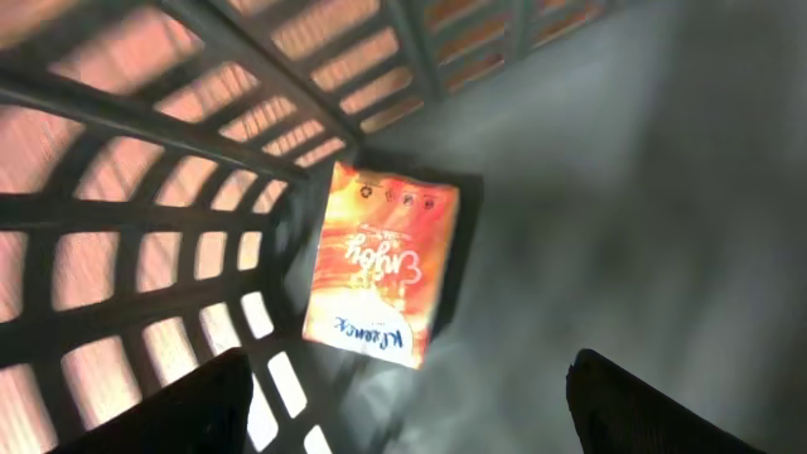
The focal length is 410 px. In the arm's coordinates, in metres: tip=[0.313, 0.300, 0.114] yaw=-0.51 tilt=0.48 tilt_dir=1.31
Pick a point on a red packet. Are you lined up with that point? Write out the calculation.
Red packet: pixel (391, 213)
Where the gripper would land: (426, 314)
Gap right in the image ≈ -0.014 m
Gap up in the image ≈ 0.039 m
Image right, in the arm's axes = (cos(yaw), sin(yaw)) = (cos(-0.51), sin(-0.51)) = (0.873, -0.488)
Image up, in the arm's axes = (-sin(yaw), cos(yaw)) = (0.488, 0.873)
Move = gap right · image right + gap up · image up = -0.014 · (0.873, -0.488) + 0.039 · (0.488, 0.873) = (0.007, 0.041) m
Goal = tip + move = (0.313, 0.300) + (0.007, 0.041) = (0.320, 0.341) m
Distance to move = √(0.007² + 0.041²) = 0.042 m
Lined up (within 0.02 m)? 0.042 ≥ 0.02, so no
